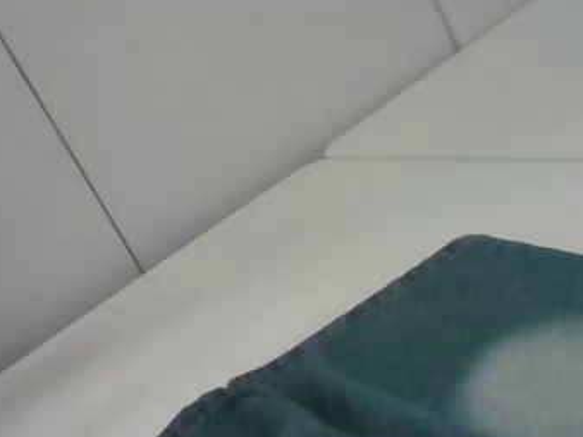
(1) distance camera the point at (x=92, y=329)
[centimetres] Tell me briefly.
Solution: It's 83.8 cm away.
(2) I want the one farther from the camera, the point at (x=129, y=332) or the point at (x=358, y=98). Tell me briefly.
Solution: The point at (x=358, y=98), by depth.
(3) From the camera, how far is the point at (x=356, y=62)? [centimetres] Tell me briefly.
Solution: Close to 98.2 cm.
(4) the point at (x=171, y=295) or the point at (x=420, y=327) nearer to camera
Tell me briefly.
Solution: Going with the point at (x=420, y=327).
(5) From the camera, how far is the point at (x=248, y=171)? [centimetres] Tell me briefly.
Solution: Somewhere near 94.7 cm.
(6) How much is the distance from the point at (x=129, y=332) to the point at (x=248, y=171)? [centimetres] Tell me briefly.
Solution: Estimated: 22.2 cm.
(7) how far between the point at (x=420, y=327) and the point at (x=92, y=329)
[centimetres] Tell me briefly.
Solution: Best guess: 35.3 cm.
